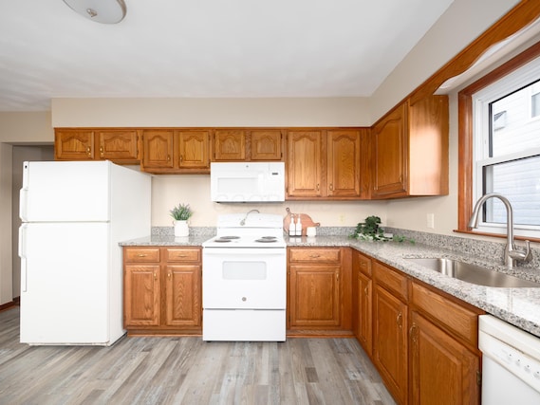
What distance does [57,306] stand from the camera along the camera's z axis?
236 centimetres

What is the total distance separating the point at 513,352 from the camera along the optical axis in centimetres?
78

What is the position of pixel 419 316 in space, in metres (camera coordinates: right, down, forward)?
(0.77, 0.58, 1.34)

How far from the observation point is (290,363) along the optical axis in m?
2.10

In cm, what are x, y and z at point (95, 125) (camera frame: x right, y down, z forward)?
(-193, -85, 294)

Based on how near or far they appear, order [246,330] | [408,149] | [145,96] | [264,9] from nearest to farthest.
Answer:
[264,9]
[408,149]
[246,330]
[145,96]

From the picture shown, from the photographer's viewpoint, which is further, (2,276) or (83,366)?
(2,276)

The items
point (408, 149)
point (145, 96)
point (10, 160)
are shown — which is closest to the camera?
point (408, 149)

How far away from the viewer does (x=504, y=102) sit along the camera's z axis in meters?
1.66

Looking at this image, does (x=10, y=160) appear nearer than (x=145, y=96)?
No

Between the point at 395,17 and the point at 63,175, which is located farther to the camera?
the point at 63,175

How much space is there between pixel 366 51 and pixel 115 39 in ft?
6.33

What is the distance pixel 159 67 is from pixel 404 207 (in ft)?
8.76

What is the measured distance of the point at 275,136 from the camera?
289cm

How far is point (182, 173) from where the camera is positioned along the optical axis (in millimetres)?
3043

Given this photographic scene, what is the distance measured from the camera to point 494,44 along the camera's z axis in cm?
127

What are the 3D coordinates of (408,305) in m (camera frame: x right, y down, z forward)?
(0.77, 0.58, 1.45)

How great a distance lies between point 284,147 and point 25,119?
3.35 m

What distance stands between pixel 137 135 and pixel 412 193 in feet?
9.19

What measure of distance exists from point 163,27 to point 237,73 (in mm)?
744

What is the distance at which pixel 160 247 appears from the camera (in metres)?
2.57

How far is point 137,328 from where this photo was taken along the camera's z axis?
101 inches

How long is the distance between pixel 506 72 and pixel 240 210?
8.34 ft
